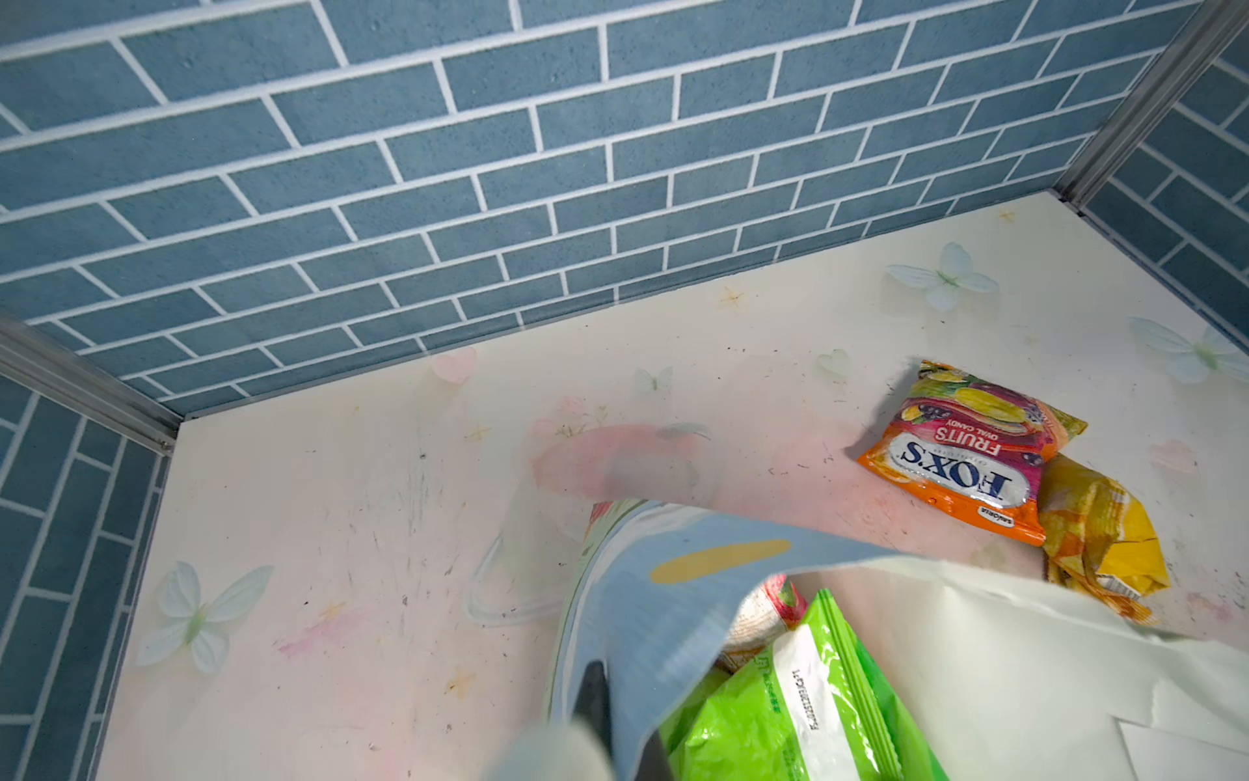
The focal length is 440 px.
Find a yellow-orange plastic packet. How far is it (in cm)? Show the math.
Location: (965, 448)
Edges: (946, 512), (996, 384)
Apparent span = √((996 - 946)² + (512 - 384)²) = 137 px
Physical span ≈ 12.3 cm
Depth = focal length × physical span / apparent span = 440 × 12.3 / 137 = 39.5 cm
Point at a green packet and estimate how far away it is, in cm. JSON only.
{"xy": [808, 714], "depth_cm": 15.2}
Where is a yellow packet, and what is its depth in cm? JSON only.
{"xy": [1103, 548], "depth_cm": 30.7}
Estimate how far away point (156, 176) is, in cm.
33.6
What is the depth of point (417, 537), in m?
0.419
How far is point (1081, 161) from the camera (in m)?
0.577
